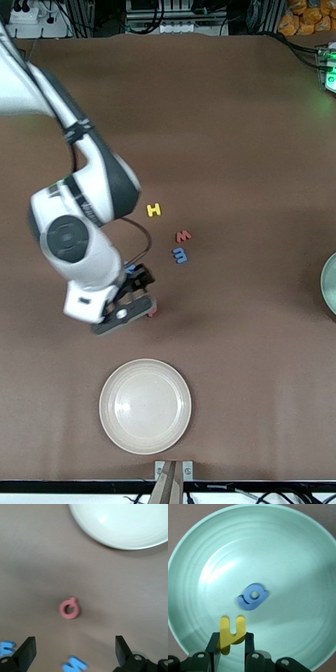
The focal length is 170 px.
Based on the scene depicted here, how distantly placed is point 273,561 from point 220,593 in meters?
0.072

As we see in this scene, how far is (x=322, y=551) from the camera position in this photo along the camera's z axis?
17.7cm

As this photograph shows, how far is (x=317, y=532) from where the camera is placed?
165 mm

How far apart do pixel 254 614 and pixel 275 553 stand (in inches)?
2.99

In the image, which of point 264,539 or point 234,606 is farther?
point 234,606

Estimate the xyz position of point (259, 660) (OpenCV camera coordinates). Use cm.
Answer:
(0.5, 4.7, 11.5)

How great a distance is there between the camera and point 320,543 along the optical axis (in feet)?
0.568

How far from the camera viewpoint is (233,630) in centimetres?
21.1

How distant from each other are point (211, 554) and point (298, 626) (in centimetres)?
13.0

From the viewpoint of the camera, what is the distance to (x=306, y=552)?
186 mm

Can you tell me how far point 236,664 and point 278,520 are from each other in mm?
174

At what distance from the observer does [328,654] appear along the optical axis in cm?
19.0

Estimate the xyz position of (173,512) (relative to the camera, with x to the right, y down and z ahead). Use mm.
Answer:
(-90, -86, 191)

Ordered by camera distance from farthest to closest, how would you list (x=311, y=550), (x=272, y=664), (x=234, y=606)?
(x=234, y=606), (x=311, y=550), (x=272, y=664)

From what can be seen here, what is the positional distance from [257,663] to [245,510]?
5.31 inches

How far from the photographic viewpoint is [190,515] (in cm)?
19.1

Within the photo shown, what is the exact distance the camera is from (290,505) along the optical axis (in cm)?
18.4

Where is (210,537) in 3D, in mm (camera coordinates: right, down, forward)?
(-45, -56, 185)

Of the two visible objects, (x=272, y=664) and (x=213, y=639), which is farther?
(x=213, y=639)

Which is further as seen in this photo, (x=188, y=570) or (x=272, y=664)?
(x=188, y=570)

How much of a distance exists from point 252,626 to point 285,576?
72 mm

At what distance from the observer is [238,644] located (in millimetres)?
219

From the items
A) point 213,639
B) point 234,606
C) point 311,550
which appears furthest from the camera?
point 234,606
